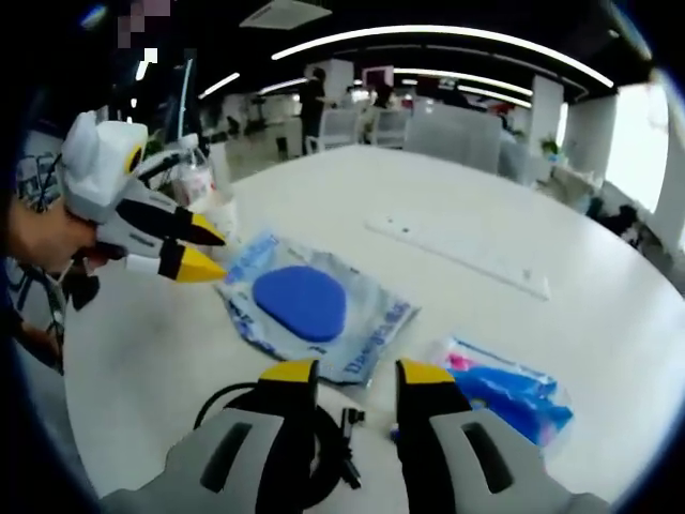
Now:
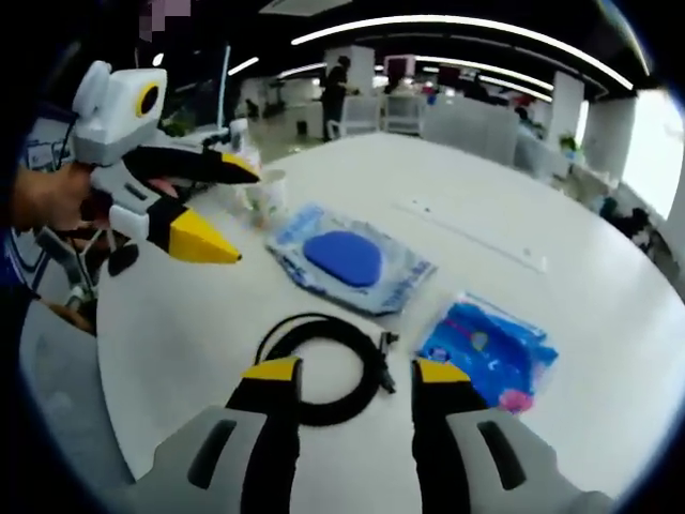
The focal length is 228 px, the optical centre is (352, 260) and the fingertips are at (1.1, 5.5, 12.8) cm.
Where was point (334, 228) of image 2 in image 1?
[290, 262]
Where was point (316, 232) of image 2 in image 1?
[269, 268]
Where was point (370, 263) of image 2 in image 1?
[331, 310]
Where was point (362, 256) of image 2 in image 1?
[321, 299]
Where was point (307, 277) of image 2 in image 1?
[255, 329]
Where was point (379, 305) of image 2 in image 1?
[340, 371]
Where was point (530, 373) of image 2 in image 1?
[538, 437]
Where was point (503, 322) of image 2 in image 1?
[505, 378]
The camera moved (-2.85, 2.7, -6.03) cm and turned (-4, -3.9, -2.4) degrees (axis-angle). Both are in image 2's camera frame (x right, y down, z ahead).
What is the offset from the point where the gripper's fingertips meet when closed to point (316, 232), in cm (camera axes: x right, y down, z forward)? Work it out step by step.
Same point in image 1: (269, 268)
Lens distortion: too large to triangulate
Estimated depth ~ 32.4 cm
Right of the camera ~ -5.3 cm
Down from the camera ~ -4.0 cm
Offset = (right, down, depth) - fingertips = (-5.3, -4.0, 32.4) - (1.1, 5.5, 12.8) = (-6.4, -9.5, 19.6) cm
Between the fingers? no
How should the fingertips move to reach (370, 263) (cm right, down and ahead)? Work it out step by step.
Same point in image 1: (331, 310)
Lens distortion: small
With the camera's turn undone = (331, 310) rotated by (4, 3.9, 2.4) degrees = (345, 293)
Disparity in y = 293 - 263 = 30 px
Pixels from centre = 293 - 260 = 33 px
Depth = (focal length * move down - pixels from centre * move ahead) / disparity = (228 * 2.7 - 33 * (-6.03)) / 30 = (615.6 - (-198.99)) / 30 = 814.59 / 30 = 27.2 cm
Right of the camera = (x - centre x) * depth / focal length = (370 - 352) * 27.2 / 228 = 2.1 cm
Down from the camera = (y - centre y) * depth / focal length = (263 - 260) * 27.2 / 228 = 0.4 cm
Offset = (right, down, depth) - fingertips = (2.1, 0.4, 27.2) - (1.1, 5.5, 12.8) = (1.0, -5.1, 14.4) cm
Between the fingers? no
